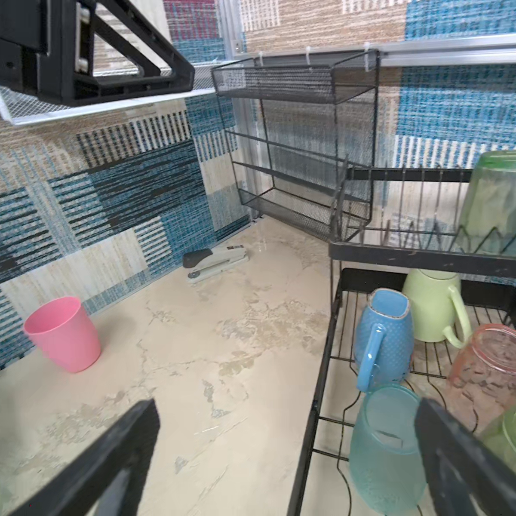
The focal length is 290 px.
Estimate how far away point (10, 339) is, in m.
0.586
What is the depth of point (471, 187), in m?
0.317
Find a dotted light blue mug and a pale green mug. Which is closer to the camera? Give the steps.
Dotted light blue mug: pixel (385, 339), depth ~ 36.9 cm
Pale green mug: pixel (431, 307), depth ~ 42.5 cm
Compare the depths: 36.9 < 42.5
Closer to the camera: dotted light blue mug
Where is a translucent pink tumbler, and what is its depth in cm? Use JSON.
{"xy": [494, 372], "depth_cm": 32.0}
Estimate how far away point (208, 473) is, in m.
0.361
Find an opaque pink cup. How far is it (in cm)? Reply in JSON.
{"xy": [62, 333], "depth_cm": 45.0}
